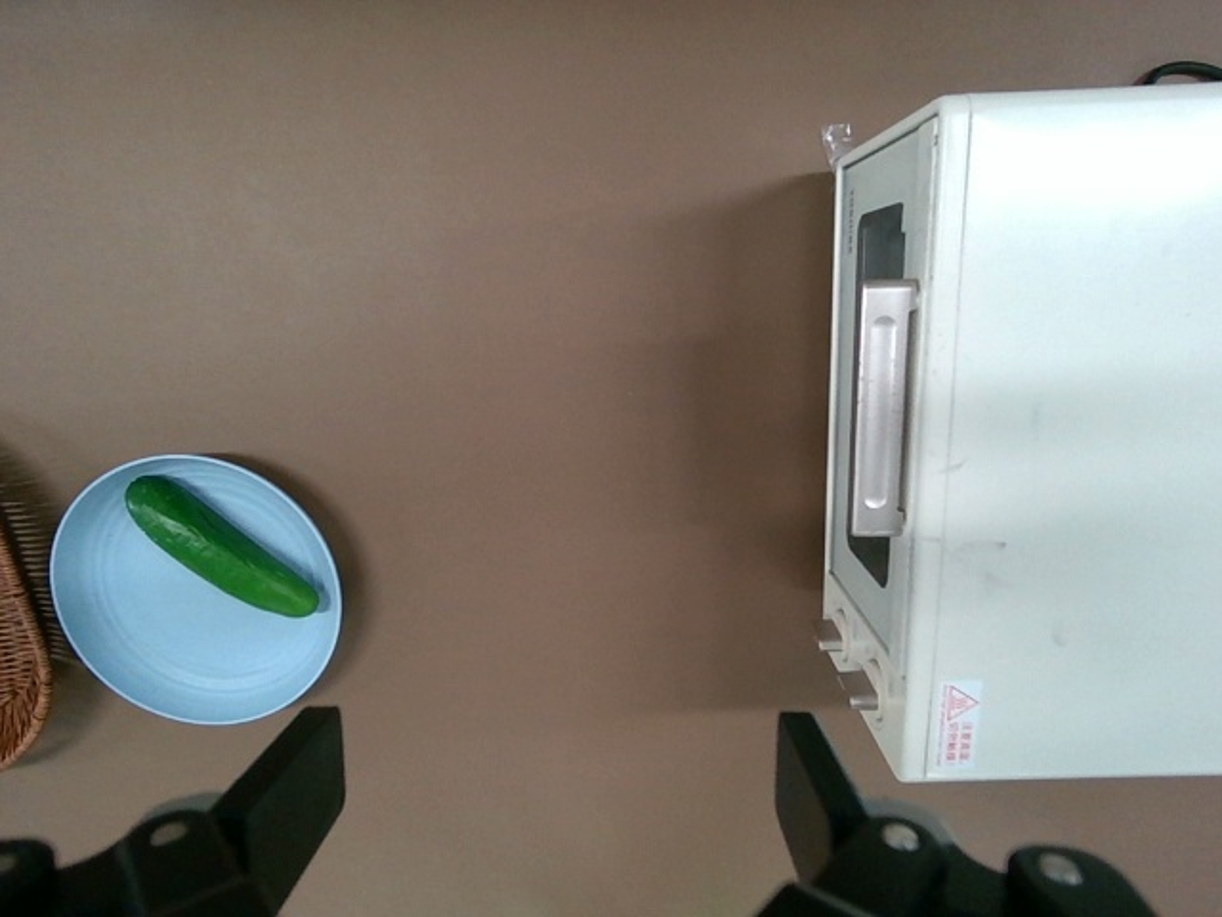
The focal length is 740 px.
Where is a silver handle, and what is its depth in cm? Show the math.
Position in the image: (888, 300)
Edges: (874, 536), (890, 281)
Apparent size = √((890 - 874)² + (536 - 281)²) = 256 px
True size ≈ 13.3 cm
Depth = focal length × true size / apparent size = 740 × 13.3 / 256 = 38.4 cm
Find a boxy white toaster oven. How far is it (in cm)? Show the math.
Position in the image: (1024, 591)
Edges: (1021, 94), (1021, 776)
Apparent size = 776 - 94 = 682 px
True size ≈ 35.3 cm
Depth = focal length × true size / apparent size = 740 × 35.3 / 682 = 38.3 cm
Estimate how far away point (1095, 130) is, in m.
0.330
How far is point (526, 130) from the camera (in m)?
0.524
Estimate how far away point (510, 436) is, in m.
0.573
